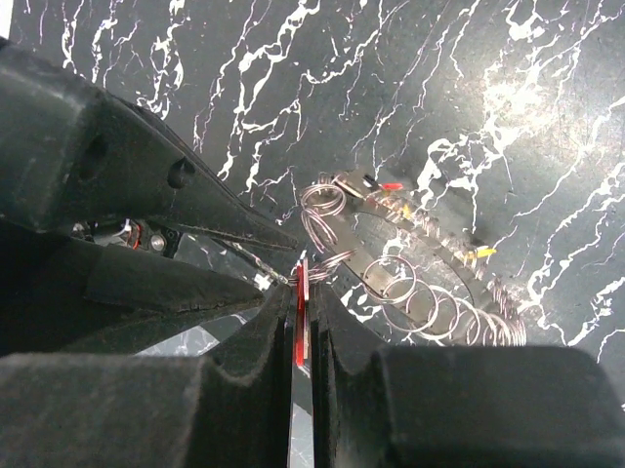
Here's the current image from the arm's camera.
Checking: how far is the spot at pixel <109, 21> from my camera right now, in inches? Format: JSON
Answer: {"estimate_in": 17.7}
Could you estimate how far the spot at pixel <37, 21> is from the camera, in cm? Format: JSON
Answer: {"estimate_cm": 49.1}
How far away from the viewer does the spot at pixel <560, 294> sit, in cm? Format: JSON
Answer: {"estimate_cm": 33.9}
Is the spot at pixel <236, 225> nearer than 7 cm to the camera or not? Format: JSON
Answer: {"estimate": false}
